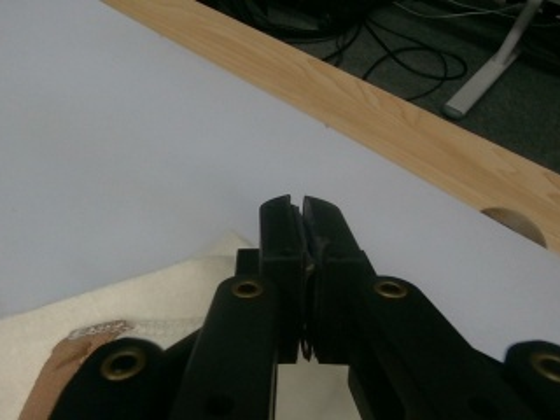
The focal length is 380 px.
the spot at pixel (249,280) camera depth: 0.076m
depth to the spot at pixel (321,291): 0.080m
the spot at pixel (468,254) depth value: 0.244m
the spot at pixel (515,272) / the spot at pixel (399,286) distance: 0.206m
